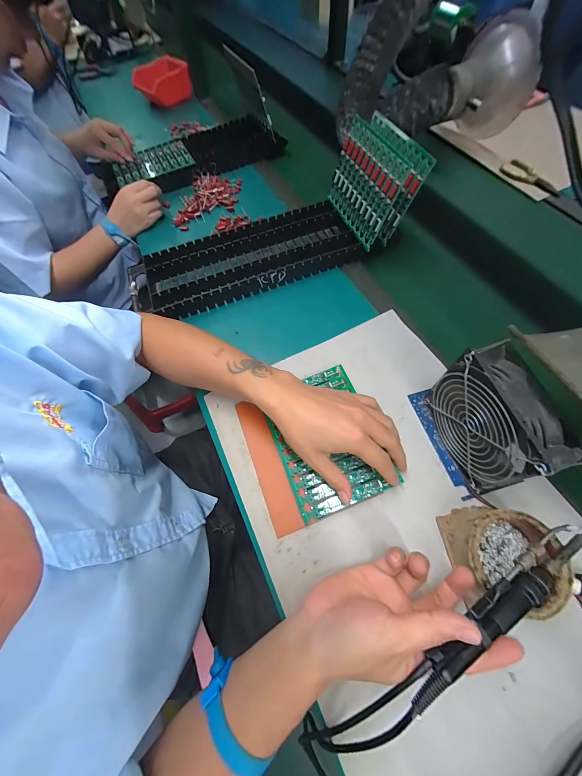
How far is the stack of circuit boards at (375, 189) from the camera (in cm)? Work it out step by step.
Endpoints: (402, 131), (346, 225)
Actual size ≈ 17.9 cm
Size in the image = √((402 − 346)² + (225 − 131)²) = 109 px
Focal length ≈ 280 px
Depth = focal length × actual size / size in the image = 280 × 17.9 / 109 = 46.0 cm
